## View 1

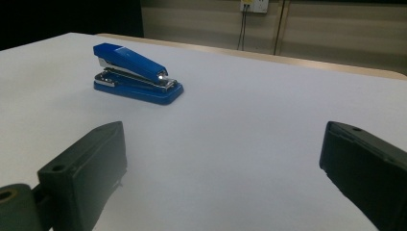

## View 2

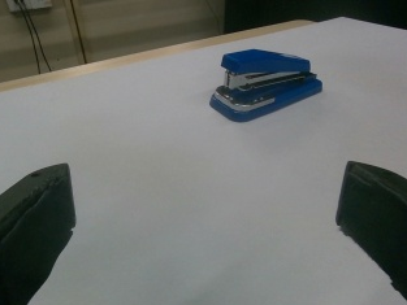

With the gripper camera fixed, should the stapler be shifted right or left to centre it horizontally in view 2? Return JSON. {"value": "left"}
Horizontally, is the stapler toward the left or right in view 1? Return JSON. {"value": "left"}
